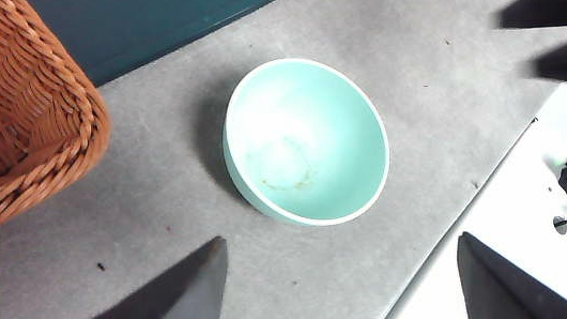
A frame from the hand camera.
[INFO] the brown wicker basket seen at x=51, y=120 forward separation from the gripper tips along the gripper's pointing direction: 14.4 centimeters
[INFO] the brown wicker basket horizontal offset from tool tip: left: 15.9 centimeters
